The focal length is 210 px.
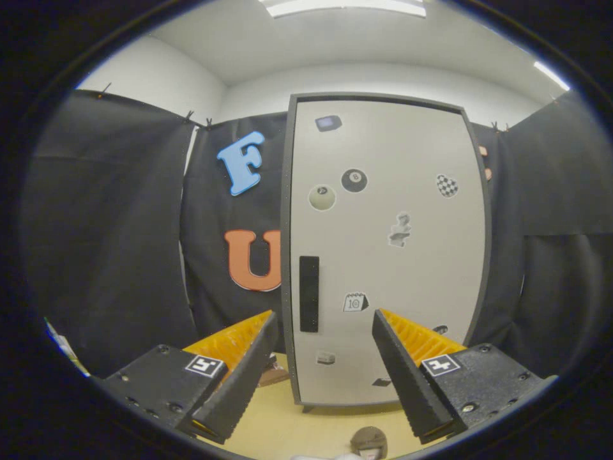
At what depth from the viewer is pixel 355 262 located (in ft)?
1.13

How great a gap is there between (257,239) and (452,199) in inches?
32.09

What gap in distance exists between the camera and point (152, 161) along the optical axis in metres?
0.77

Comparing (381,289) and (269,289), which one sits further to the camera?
(269,289)

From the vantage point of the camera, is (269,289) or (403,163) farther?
(269,289)

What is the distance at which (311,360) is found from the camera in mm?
348

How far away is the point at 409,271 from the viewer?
326 millimetres

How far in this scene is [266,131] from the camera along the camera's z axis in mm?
1007

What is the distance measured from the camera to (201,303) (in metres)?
0.95

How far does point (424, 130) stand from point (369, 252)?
12.31 inches

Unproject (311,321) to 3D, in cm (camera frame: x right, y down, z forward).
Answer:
(0.7, 19.5, 35.1)

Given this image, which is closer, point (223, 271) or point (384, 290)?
point (384, 290)

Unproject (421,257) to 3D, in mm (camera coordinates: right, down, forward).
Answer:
(204, 57, 323)

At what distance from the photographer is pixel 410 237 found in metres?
0.33

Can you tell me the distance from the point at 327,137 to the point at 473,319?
1.777ft

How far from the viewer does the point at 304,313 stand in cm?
35.4

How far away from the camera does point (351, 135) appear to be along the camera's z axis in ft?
1.16

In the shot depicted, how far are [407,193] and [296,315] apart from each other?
12.94 inches

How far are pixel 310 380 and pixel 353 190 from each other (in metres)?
0.48

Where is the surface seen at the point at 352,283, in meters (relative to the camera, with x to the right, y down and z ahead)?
(0.079, 0.109, 0.343)

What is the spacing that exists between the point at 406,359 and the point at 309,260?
0.941ft
